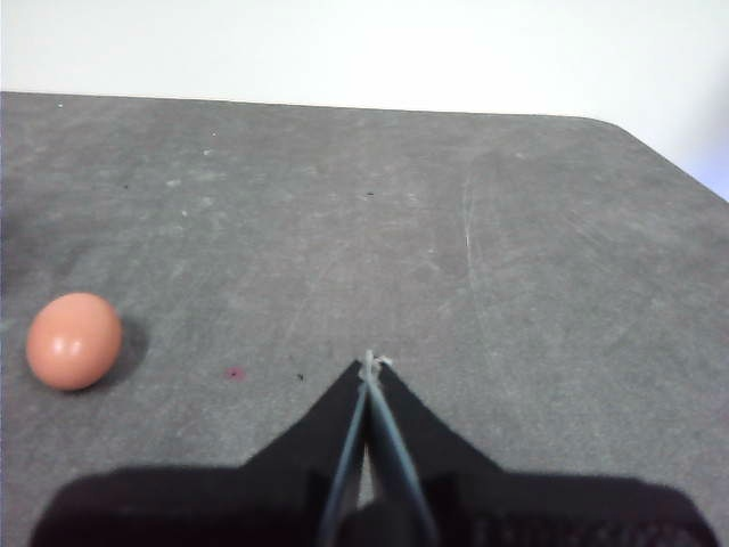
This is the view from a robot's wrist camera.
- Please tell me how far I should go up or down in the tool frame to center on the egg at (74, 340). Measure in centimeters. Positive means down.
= 5.2
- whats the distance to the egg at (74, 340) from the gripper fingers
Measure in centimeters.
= 19.2
